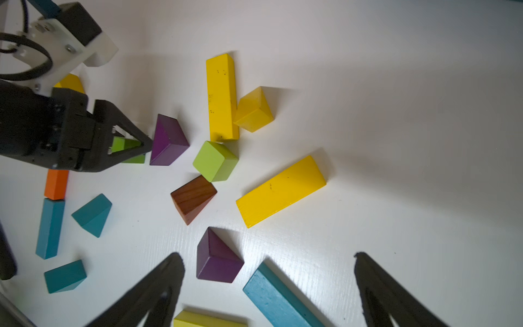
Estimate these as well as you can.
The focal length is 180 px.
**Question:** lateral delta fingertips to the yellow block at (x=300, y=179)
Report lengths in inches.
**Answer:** right: 1.2 inches

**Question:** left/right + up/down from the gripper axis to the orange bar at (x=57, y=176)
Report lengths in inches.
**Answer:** left: 13.5 inches and down: 2.7 inches

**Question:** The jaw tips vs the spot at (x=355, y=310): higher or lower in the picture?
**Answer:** higher

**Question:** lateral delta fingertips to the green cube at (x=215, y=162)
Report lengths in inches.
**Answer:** left: 2.1 inches

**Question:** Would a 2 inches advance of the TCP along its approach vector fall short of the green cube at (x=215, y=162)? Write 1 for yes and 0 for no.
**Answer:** 1

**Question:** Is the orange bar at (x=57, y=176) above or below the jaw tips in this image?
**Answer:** above

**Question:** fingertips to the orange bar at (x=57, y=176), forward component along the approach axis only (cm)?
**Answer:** 19.2 centimeters

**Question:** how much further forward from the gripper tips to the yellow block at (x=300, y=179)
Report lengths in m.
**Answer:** 0.085 meters

